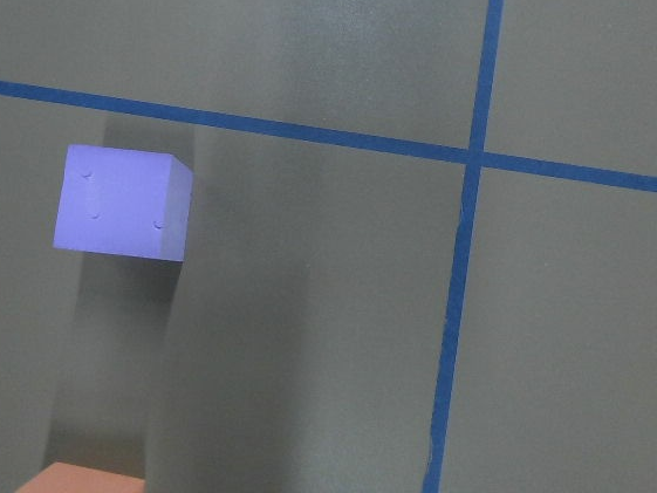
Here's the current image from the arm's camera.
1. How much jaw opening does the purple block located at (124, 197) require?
7.8 cm.
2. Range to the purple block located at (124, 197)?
30.6 cm.
